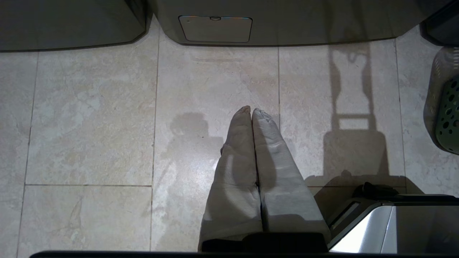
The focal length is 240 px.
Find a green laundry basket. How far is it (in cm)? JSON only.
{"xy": [446, 127], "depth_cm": 59.0}
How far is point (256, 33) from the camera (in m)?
0.576
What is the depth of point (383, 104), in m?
0.639
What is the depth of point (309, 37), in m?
0.602
